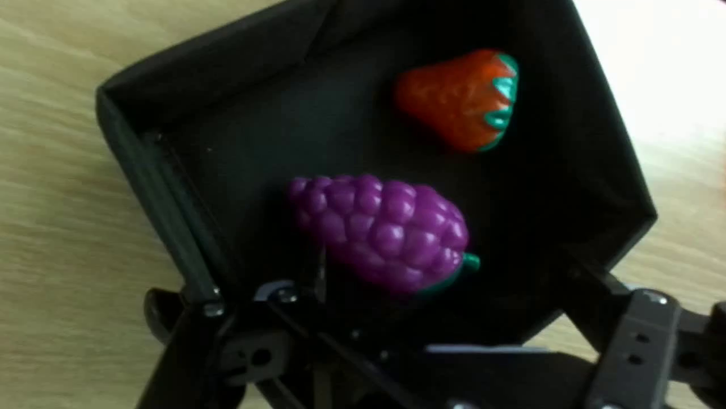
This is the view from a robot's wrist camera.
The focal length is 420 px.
camera frame is x right, y down, z forward. where is the grapes, in inches? (0.3, 0.4, 6.2)
